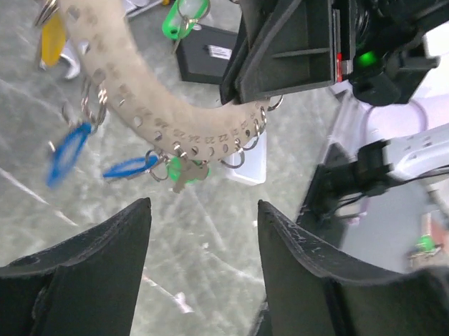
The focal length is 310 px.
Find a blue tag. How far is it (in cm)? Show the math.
Location: (66, 156)
Opposite edges: (56, 149), (77, 159)
Apparent span = √((77 − 56)² + (159 − 149)²) = 23 px
Physical span ≈ 2.6 cm
Depth = focal length × physical span ÷ apparent span = 310 × 2.6 ÷ 23 = 35.0 cm
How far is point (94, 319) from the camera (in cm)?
8.1
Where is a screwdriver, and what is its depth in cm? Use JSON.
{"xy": [137, 12], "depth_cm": 48.1}
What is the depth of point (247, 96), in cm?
17.6
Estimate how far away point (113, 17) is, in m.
0.12
